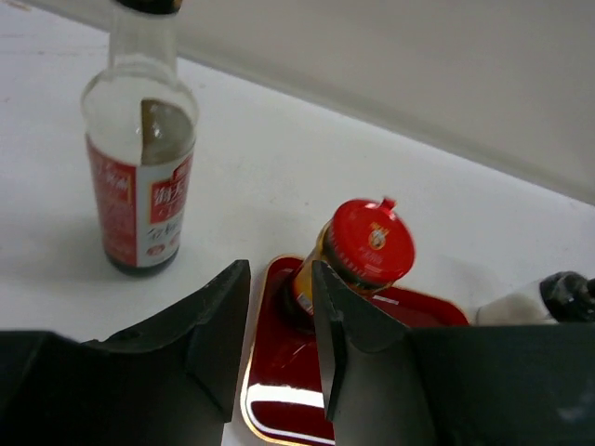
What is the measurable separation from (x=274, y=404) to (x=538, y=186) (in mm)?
623

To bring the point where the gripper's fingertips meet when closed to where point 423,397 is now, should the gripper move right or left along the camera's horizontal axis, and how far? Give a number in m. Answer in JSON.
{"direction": "right", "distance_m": 0.019}

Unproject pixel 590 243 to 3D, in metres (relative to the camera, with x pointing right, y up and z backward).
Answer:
(0.507, -0.027, -0.605)

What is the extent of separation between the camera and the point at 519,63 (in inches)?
19.84

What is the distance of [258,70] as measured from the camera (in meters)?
0.553

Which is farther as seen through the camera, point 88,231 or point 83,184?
point 83,184

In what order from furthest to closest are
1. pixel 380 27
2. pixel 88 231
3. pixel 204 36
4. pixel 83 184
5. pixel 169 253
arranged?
pixel 204 36 → pixel 380 27 → pixel 83 184 → pixel 88 231 → pixel 169 253

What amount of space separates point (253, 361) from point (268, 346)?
22 millimetres

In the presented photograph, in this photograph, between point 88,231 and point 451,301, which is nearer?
point 88,231

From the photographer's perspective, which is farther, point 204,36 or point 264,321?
point 204,36

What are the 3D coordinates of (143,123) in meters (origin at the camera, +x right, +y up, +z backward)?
(-0.079, 0.057, -0.195)

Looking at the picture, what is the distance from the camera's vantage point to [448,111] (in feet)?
1.902

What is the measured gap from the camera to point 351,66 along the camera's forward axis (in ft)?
1.749

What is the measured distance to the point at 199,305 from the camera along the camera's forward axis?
95mm

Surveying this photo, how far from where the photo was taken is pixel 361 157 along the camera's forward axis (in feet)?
1.706

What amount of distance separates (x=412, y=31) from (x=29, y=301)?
53.0 cm

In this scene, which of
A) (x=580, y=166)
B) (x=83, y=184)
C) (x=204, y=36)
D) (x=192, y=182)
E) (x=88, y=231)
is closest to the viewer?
(x=88, y=231)

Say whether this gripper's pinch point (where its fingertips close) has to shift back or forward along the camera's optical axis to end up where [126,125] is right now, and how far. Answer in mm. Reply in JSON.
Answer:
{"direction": "forward", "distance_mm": 43}

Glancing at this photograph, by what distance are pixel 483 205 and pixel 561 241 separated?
150mm

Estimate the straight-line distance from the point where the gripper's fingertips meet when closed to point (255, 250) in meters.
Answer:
0.230

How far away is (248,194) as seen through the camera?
41.4 cm

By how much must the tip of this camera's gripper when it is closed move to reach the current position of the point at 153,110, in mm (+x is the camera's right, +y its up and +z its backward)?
(-69, 81, -46)

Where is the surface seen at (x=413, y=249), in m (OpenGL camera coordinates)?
(0.088, -0.015, -0.259)

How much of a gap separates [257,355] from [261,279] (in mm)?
77

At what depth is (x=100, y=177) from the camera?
21.8 centimetres

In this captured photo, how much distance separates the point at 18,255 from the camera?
11.74 inches

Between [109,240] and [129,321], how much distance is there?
0.072 m
